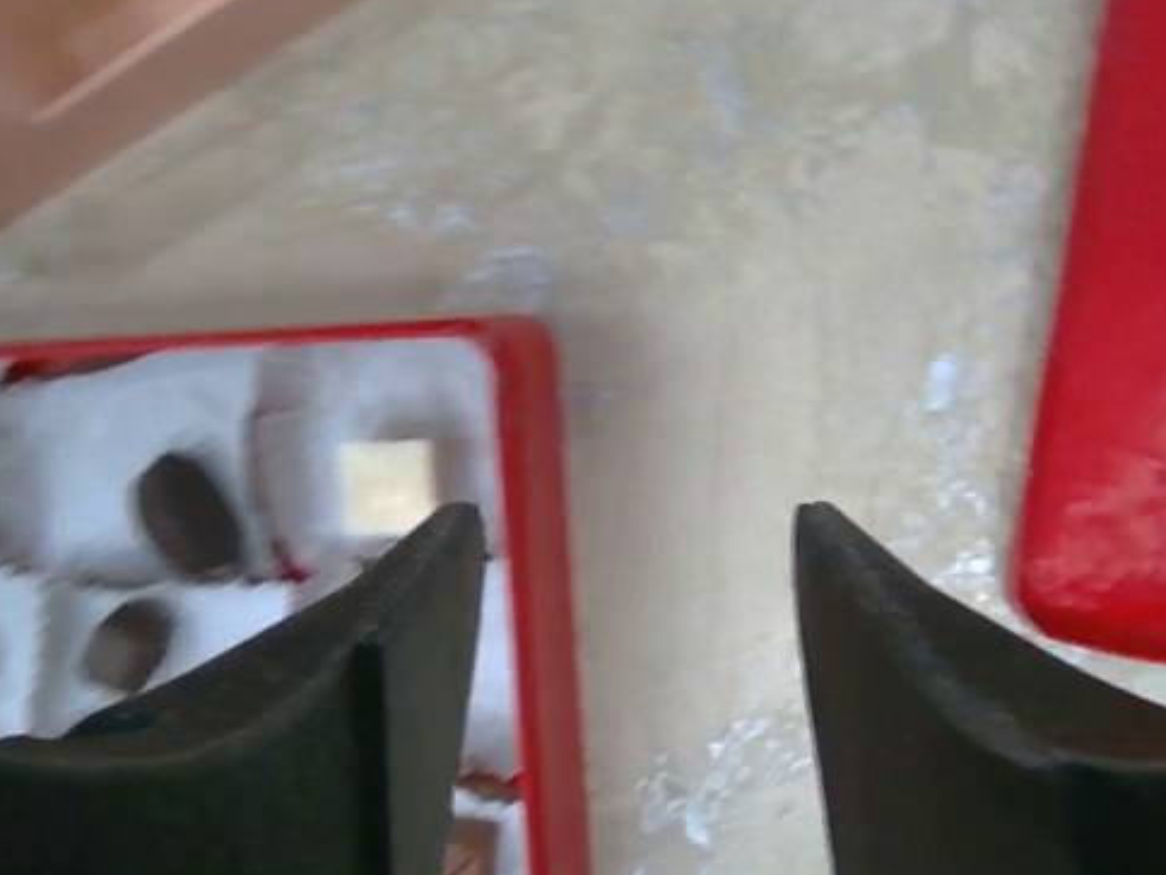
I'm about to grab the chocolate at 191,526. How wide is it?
~0.9 inches.
